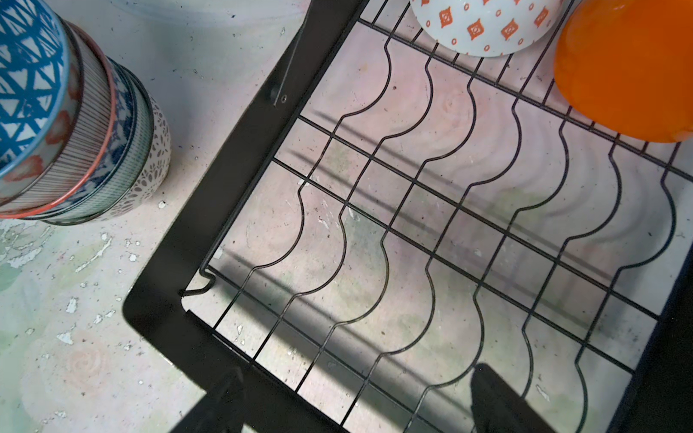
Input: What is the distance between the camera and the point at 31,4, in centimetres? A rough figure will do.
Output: 15
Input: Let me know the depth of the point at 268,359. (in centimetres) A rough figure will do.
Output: 22
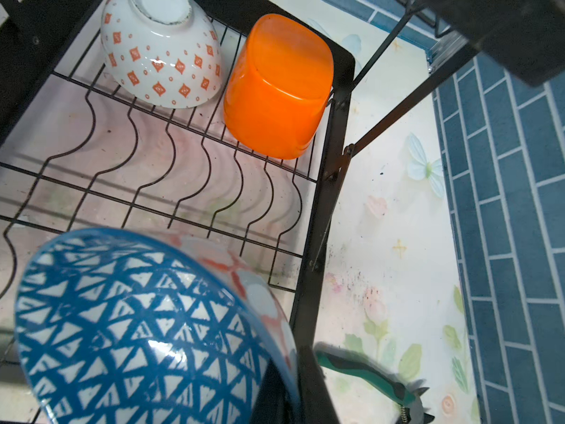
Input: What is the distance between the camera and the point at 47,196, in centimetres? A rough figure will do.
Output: 22
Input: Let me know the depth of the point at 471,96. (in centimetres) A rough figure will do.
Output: 46
